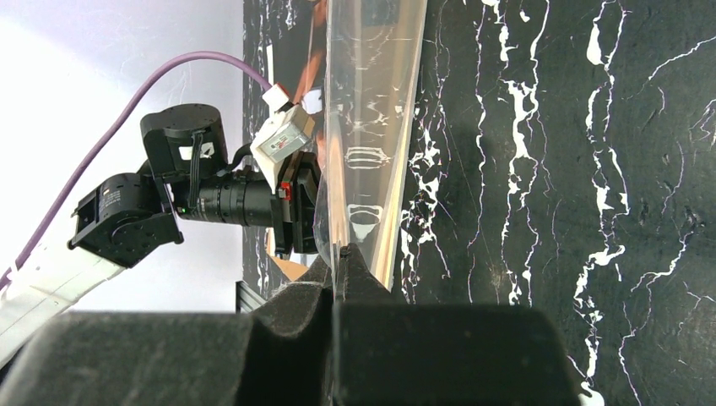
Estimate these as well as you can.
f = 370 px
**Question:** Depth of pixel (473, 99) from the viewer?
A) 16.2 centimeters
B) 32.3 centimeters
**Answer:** B

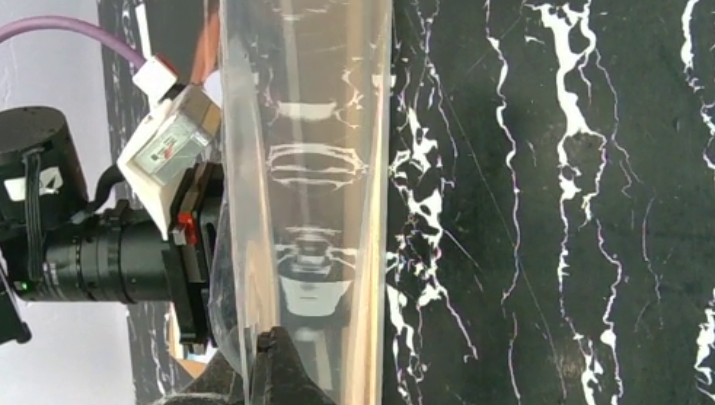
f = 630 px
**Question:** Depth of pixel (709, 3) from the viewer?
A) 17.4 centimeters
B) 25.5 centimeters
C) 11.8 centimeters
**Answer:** B

